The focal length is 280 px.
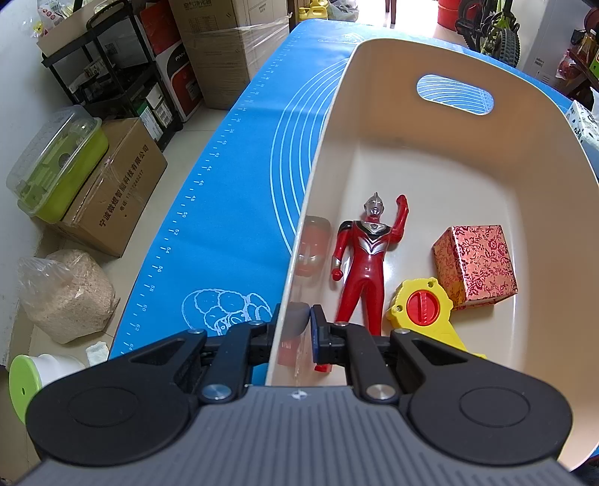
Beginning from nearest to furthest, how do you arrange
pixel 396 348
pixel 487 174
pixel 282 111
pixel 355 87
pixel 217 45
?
1. pixel 396 348
2. pixel 355 87
3. pixel 487 174
4. pixel 282 111
5. pixel 217 45

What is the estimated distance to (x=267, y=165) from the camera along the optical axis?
0.896 feet

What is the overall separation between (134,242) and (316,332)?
0.851 m

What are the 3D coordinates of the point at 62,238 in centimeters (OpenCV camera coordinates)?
(-84.6, -2.2, 72.4)

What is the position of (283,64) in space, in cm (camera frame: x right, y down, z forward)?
(-2.6, -27.5, 36.2)

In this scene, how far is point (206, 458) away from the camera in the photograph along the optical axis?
0.035 m

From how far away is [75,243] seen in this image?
717 mm

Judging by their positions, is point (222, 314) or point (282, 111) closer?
point (222, 314)

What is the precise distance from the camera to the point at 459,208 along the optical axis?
237 millimetres

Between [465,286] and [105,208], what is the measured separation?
84.1 cm

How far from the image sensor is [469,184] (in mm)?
247

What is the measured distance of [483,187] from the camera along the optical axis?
244 mm

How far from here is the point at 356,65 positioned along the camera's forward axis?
0.578 feet

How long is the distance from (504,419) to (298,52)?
491 millimetres

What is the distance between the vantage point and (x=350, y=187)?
0.806ft

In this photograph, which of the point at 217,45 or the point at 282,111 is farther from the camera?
the point at 217,45

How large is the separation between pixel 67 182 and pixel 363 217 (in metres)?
0.757

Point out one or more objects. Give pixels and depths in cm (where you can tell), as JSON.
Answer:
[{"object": "yellow tape measure", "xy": [421, 308], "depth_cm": 17.8}, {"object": "red patterned box", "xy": [477, 262], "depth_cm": 17.5}, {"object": "cream bin", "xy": [322, 150]}]
